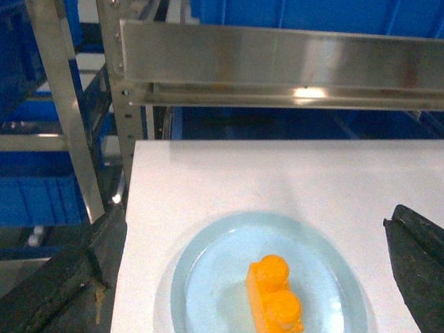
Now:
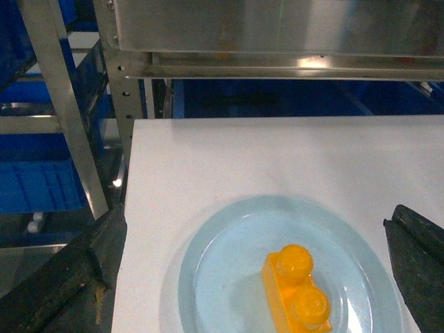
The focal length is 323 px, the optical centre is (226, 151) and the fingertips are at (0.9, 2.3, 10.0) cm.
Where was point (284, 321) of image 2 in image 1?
[262, 322]
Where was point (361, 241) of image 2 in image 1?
[336, 253]
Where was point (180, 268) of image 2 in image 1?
[173, 276]
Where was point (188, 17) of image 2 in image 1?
[187, 53]
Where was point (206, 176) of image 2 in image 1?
[200, 193]
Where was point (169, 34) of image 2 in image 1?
[169, 67]
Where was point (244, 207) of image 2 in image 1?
[232, 222]
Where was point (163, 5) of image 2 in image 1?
[165, 43]
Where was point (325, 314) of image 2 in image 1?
[298, 316]
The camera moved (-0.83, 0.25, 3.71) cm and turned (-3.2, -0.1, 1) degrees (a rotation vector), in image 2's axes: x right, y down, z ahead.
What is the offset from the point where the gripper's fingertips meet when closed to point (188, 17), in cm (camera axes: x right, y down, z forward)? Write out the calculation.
Same point in image 1: (187, 53)
Lens distortion: small
Without the rotation = (187, 53) rotated by (3.2, 0.1, -1) degrees = (185, 34)
Disparity in y = 34 − 17 = 17 px
Pixels from centre = 34 − 151 = -117 px
Depth = (focal length × move down − pixels from centre × move ahead) / disparity = (323 × 0.25 − (-117) × 3.71) / 17 = (80.75 − (-434.07)) / 17 = 514.82 / 17 = 30.3 cm
Right of the camera = (x − centre x) × depth / focal length = (188 − 226) × 30.3 / 323 = -3.6 cm
Down from the camera = (y − centre y) × depth / focal length = (17 − 151) × 30.3 / 323 = -12.6 cm
From the fingertips = (right, down, depth) − fingertips = (-3.6, -12.6, 30.3) − (0.9, 2.3, 10.0) = (-4.5, -14.9, 20.3) cm
Would closing now pinch that exact spot? no
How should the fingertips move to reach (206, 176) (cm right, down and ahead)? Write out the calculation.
Same point in image 1: (200, 193)
Lens distortion: small
Without the rotation = (200, 193) rotated by (3.2, 0.1, -1) degrees = (201, 175)
Disparity in x = 201 − 206 = -5 px, too small to triangulate
Depth ≈ 36.3 cm
Right of the camera = (x − centre x) × depth / focal length = (206 − 226) × 36.3 / 323 = -2.2 cm
Down from the camera = (y − centre y) × depth / focal length = (176 − 151) × 36.3 / 323 = 2.8 cm
From the fingertips = (right, down, depth) − fingertips = (-2.2, 2.8, 36.3) − (0.9, 2.3, 10.0) = (-3.1, 0.5, 26.3) cm
Would closing now pinch that exact spot? no
